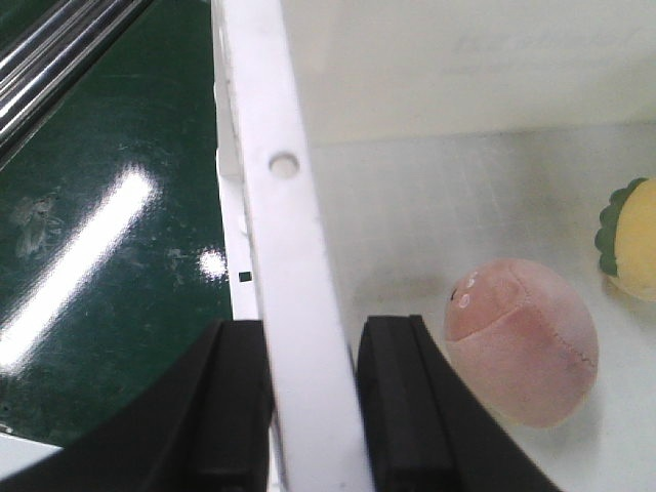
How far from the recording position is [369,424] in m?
0.09

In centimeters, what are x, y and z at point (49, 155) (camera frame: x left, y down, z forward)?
(23.7, -6.2, 46.5)

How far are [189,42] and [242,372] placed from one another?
525 millimetres

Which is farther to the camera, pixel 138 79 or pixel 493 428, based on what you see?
pixel 138 79

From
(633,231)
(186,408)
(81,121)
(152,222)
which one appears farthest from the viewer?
(81,121)

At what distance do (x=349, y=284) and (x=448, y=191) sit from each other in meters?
0.11

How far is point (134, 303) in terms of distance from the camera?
1.317 feet

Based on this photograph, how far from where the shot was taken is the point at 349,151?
0.36 meters

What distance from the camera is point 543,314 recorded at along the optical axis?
25.8 centimetres

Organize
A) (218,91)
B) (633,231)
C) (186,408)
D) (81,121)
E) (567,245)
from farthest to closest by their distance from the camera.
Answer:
(81,121) > (567,245) > (633,231) > (218,91) > (186,408)

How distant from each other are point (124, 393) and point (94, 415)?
0.93 inches

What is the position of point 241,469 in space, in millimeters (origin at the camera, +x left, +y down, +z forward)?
(10, 34, 71)

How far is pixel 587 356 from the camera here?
0.26 meters

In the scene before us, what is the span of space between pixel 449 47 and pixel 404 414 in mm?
237

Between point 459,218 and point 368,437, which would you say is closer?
point 368,437

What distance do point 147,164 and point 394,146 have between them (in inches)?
9.15

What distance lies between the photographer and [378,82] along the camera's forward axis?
0.29 metres

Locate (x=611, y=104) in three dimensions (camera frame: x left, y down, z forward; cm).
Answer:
(-22.1, -8.9, 38.0)

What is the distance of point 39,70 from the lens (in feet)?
1.33

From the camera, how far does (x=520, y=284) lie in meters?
0.27

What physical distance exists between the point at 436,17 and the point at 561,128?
0.686 ft

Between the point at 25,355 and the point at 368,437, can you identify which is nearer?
the point at 368,437

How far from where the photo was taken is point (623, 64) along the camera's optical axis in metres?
0.32
